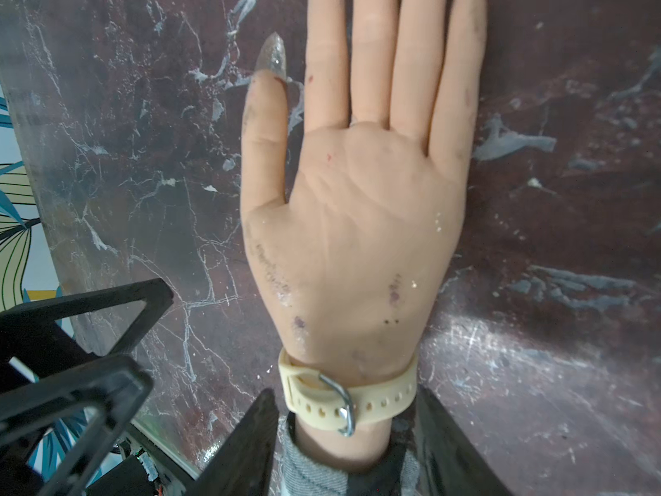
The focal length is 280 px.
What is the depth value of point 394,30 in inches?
3.8 inches
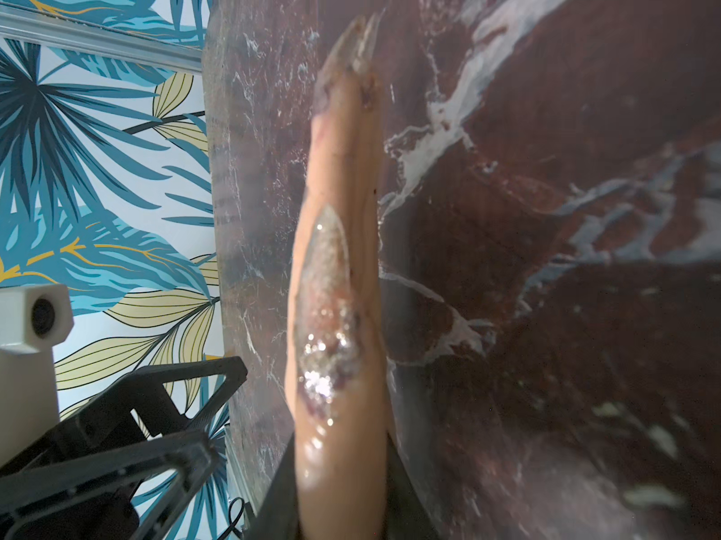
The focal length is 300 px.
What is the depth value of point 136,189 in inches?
21.6 inches
